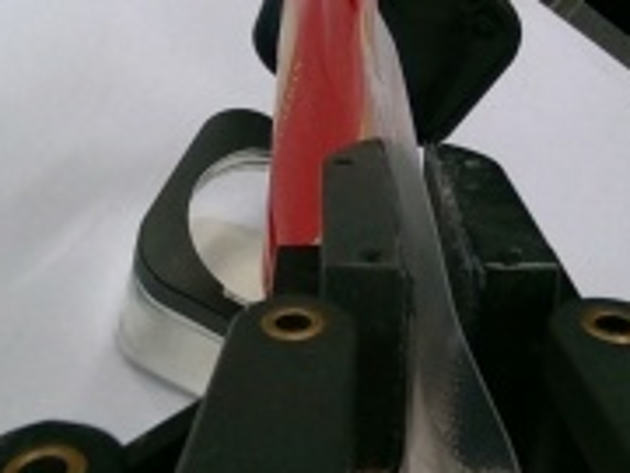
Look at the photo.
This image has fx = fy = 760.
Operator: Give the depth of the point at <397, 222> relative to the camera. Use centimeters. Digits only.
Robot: 9.0
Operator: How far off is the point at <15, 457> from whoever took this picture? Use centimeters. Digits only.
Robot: 6.2
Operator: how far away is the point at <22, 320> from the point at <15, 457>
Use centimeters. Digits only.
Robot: 23.8
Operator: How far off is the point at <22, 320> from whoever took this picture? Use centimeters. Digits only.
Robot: 28.4
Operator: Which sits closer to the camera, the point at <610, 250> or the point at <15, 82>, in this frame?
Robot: point at <15, 82>
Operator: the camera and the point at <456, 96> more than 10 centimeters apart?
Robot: Yes.
